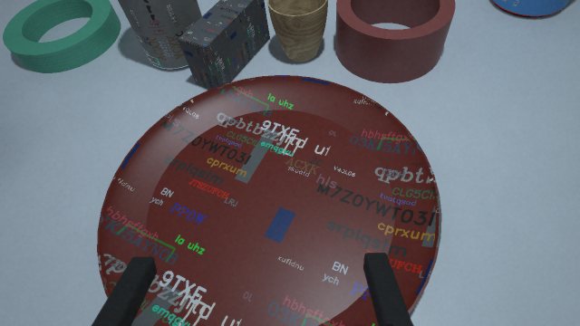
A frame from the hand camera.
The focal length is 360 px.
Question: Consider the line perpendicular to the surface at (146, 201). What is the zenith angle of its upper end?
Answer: ~21°

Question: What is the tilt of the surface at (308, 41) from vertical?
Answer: ~11°

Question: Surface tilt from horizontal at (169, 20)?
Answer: ~90°

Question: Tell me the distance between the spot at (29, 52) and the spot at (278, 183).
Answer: ~29.4 cm

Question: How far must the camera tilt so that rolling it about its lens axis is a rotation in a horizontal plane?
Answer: ~34°

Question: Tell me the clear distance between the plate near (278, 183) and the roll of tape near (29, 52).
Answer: ~14.6 cm

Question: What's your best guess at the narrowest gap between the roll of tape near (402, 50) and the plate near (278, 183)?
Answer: ~3.2 cm

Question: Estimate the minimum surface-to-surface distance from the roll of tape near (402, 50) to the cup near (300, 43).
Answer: ~0.8 cm

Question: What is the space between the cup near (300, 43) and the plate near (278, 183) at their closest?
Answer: ~3.2 cm

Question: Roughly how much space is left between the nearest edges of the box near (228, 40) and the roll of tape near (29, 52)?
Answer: ~12.5 cm

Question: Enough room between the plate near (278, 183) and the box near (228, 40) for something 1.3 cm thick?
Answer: no

